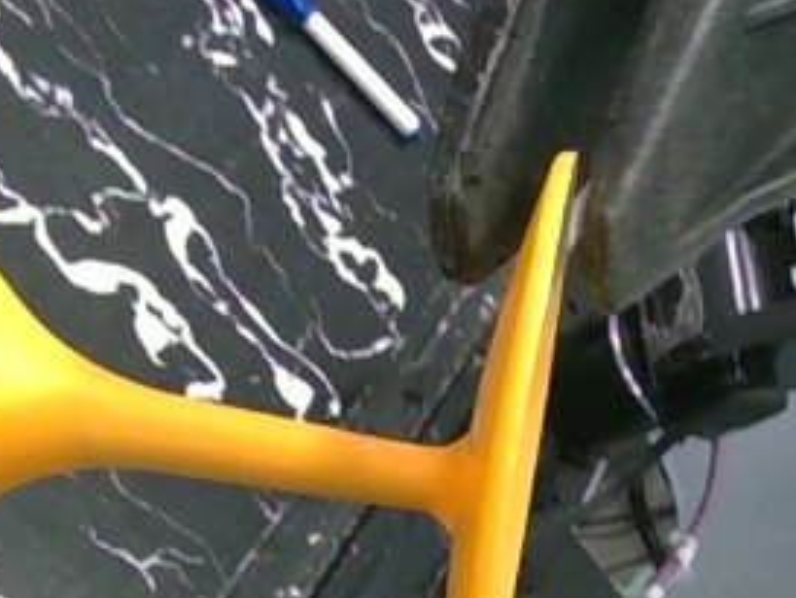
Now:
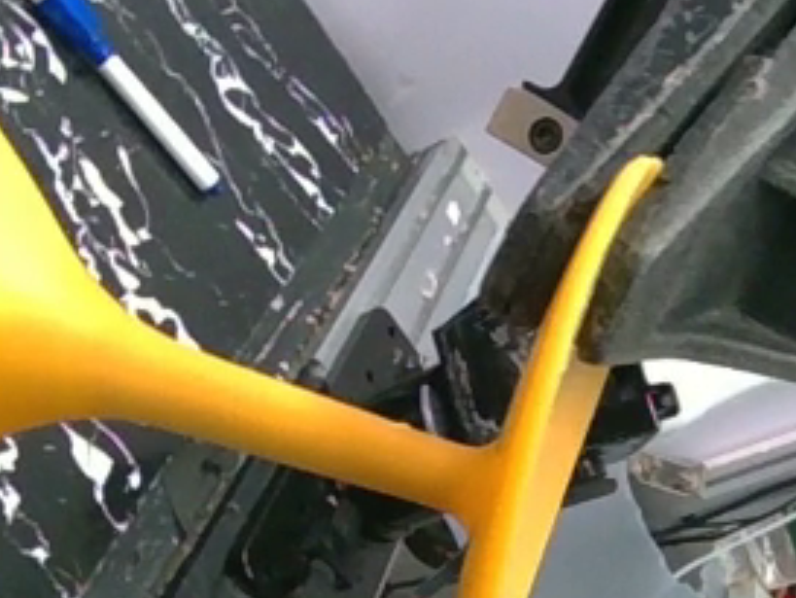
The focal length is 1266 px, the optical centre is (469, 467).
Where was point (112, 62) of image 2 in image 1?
[315, 20]
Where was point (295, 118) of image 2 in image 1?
hidden
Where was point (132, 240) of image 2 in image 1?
[335, 187]
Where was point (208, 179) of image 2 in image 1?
[410, 124]
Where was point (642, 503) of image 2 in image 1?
out of view
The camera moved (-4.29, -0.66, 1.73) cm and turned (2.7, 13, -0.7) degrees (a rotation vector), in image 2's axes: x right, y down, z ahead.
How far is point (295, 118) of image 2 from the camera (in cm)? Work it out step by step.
In image 1: hidden, so can't triangulate
Depth by eye ≈ 64.1 cm
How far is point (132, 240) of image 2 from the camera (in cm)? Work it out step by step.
In image 1: (335, 187)
Lens distortion: small
Corrected for the turn = (335, 187) rotated by (-2.7, -13, 0.7) degrees = (38, 233)
Parallax in x = 38 - 132 = -94 px
Pixels from centre = 38 - 469 = -431 px
Depth = (focal length × move right - pixels from centre × move ahead) / parallax = (1266 × (-4.29) - (-431) × 1.73) / (-94) = (-5431.14 - (-745.63)) / (-94) = -4685.51 / (-94) = 49.8 cm
